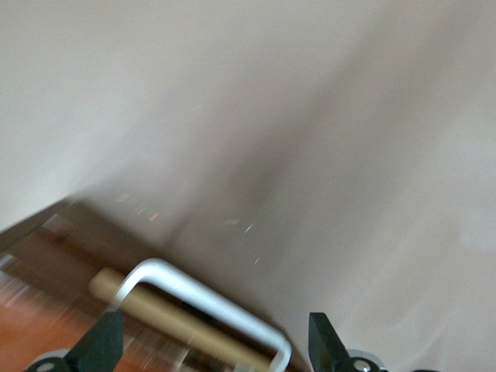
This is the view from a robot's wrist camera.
Left or right of the claw is the white handle?
A) left
B) right
A
Determine if the end effector, advanced 4 cm along its pointing direction, would still be short of the white handle.
A) Yes
B) No
A
The white handle: how far above or below the gripper axis, as the wrist camera sees it?
0.1 cm up
